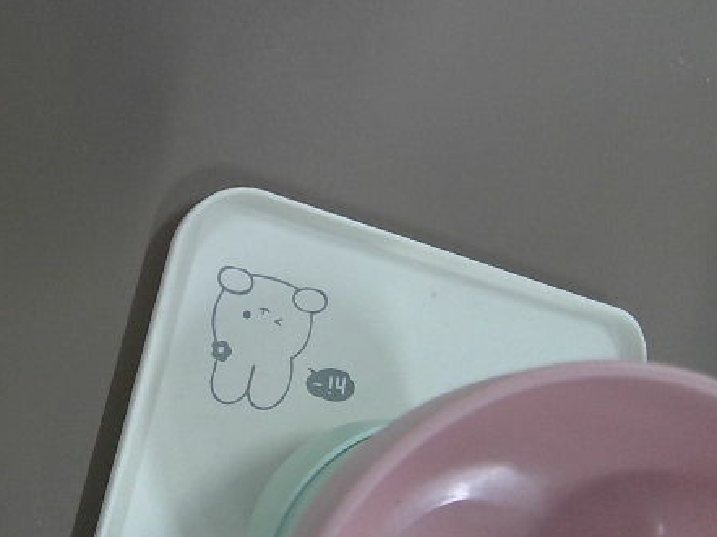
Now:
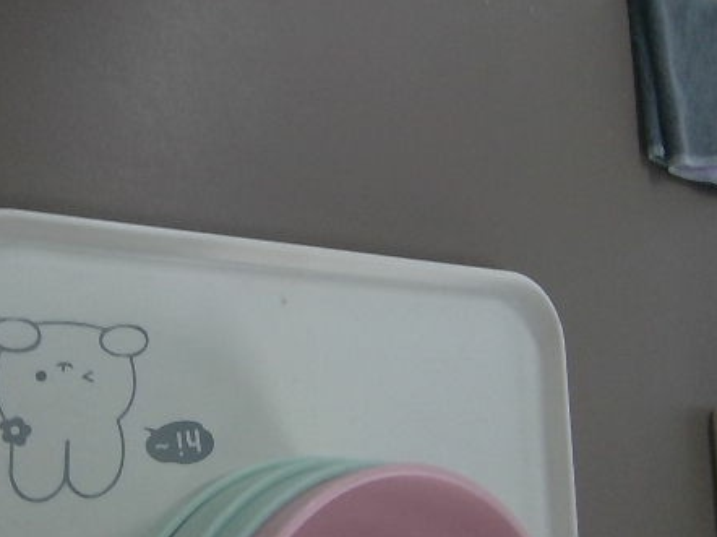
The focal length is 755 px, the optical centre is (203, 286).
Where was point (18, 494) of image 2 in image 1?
[213, 395]
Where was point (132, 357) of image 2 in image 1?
[312, 314]
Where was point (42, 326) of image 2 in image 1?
[256, 278]
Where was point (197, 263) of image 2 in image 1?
[376, 252]
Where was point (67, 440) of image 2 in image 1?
[253, 365]
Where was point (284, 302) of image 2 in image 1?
[433, 295]
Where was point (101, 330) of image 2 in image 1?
[295, 289]
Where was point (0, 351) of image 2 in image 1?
[223, 290]
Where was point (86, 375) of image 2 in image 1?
[277, 320]
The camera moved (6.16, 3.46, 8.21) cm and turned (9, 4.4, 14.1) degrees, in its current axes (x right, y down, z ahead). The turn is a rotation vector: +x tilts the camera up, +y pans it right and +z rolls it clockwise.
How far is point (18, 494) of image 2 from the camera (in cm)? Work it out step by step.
In image 1: (213, 395)
Lens distortion: small
Without the rotation = (213, 395) rotated by (-9, -4.4, -14.1) degrees = (197, 520)
Disparity in x = 197 - 18 = 179 px
Pixels from centre = 197 - 203 = -6 px
Depth = (focal length × move right - pixels from centre × move ahead) / disparity = (755 × 6.16 - (-6) × 8.21) / 179 = (4650.8 - (-49.26)) / 179 = 4700.06 / 179 = 26.3 cm
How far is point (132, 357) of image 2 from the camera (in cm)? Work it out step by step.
In image 1: (312, 314)
Lens distortion: small
Without the rotation = (312, 314) rotated by (-9, -4.4, -14.1) degrees = (273, 412)
Disparity in x = 273 - 132 = 141 px
Pixels from centre = 273 - 203 = 70 px
Depth = (focal length × move right - pixels from centre × move ahead) / disparity = (755 × 6.16 - 70 × 8.21) / 141 = (4650.8 - 574.7) / 141 = 4076.1 / 141 = 28.9 cm
